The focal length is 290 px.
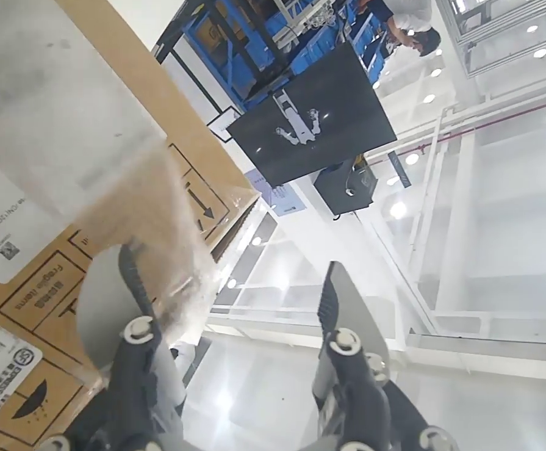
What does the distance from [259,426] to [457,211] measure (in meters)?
5.86

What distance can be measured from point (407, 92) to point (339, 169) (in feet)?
15.45

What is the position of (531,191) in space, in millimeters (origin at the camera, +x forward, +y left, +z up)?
(5418, -4619, 608)

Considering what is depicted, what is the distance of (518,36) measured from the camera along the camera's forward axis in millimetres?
2890

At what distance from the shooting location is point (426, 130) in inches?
268.25

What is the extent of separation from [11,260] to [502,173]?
7.62 metres

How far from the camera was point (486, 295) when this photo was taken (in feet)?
18.57

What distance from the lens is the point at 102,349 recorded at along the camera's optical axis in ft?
0.28

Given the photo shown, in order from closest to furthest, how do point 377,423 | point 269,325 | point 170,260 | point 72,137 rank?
point 377,423, point 72,137, point 170,260, point 269,325

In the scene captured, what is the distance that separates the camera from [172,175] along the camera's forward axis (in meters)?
0.17

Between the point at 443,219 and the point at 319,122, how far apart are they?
4869mm

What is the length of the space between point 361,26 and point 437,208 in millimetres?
3811

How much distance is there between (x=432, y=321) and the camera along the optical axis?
18.804 ft

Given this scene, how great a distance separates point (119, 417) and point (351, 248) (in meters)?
4.84

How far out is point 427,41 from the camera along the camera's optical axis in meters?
3.11

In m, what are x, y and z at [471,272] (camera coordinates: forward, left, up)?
(5.885, -3.957, -0.925)

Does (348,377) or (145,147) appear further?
(145,147)

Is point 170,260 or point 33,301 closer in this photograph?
point 33,301

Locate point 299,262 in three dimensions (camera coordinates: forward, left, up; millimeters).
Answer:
(6146, -548, -769)

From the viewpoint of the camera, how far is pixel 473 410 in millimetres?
4931

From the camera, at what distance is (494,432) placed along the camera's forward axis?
14.676ft

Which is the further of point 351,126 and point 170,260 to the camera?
point 351,126

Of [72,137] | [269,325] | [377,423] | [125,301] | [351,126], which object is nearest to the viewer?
[377,423]
